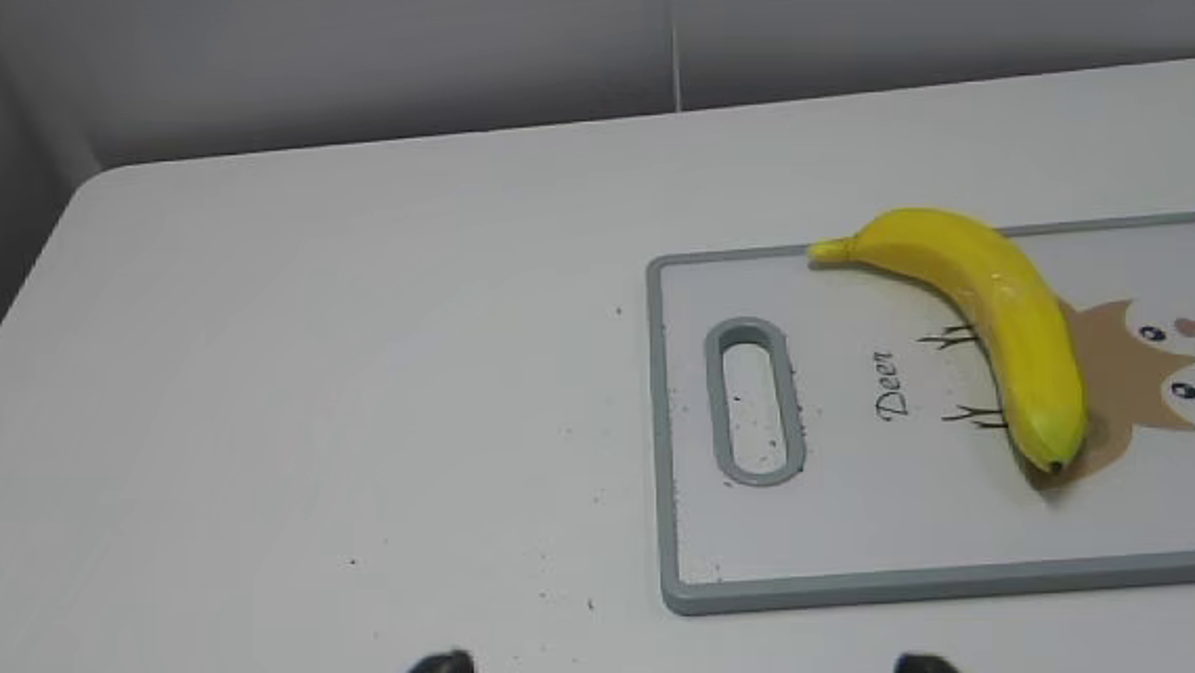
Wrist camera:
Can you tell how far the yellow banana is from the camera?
459 millimetres

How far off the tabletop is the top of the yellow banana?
39 millimetres

